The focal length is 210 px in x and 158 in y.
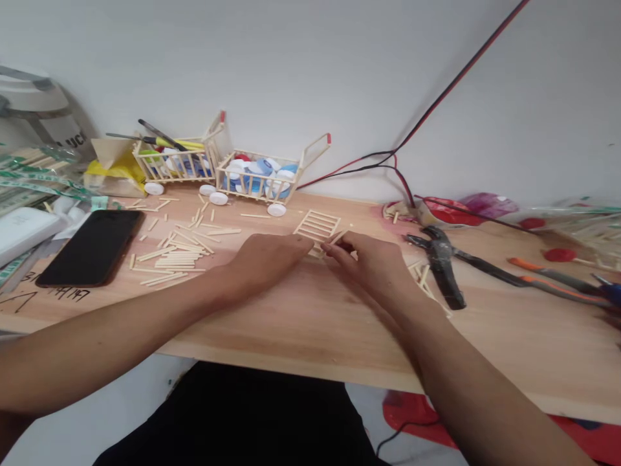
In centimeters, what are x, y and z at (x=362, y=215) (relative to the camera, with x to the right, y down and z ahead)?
(9.8, -4.5, 44.9)

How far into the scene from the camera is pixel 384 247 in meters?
0.263

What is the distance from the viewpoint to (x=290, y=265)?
0.245 meters

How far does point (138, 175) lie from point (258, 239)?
290 mm

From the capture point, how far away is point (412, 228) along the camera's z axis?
1.497 feet

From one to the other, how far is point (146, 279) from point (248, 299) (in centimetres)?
13.5

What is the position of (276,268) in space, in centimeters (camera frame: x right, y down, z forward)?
(-3.9, 5.3, 22.9)

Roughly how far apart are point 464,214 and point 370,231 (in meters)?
0.203

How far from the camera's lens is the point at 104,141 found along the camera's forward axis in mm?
239

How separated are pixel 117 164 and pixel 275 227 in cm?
29.6

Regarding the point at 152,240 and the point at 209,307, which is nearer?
the point at 209,307

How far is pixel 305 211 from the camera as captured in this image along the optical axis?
1.322 ft

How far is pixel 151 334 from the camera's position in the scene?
14.9 centimetres

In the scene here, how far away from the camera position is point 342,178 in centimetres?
43.9

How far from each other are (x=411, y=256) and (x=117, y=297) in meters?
0.441

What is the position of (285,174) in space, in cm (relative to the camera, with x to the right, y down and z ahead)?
(-4.2, -12.8, 33.8)

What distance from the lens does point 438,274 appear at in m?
0.369

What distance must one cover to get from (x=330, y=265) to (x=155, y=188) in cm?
34.5

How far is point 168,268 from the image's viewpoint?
23.8cm
